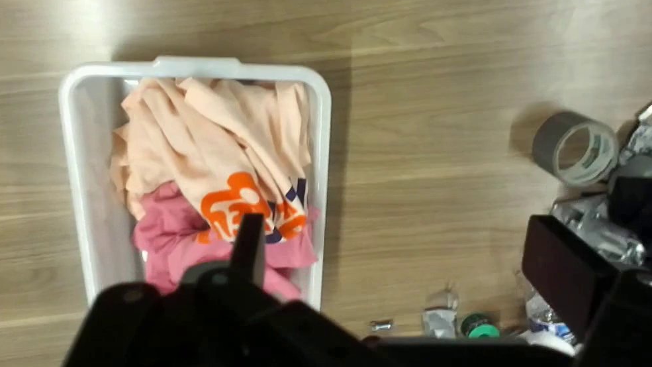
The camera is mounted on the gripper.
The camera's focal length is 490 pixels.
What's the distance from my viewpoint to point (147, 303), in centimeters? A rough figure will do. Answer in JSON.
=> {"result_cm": 10}
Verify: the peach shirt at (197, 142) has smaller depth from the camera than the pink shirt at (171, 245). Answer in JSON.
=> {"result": true}
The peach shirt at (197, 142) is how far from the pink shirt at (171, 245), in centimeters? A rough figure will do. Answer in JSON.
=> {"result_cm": 19}
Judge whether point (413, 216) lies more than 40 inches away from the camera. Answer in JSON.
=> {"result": false}
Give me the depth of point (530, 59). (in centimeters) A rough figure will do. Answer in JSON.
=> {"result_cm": 61}
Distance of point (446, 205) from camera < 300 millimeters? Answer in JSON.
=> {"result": false}
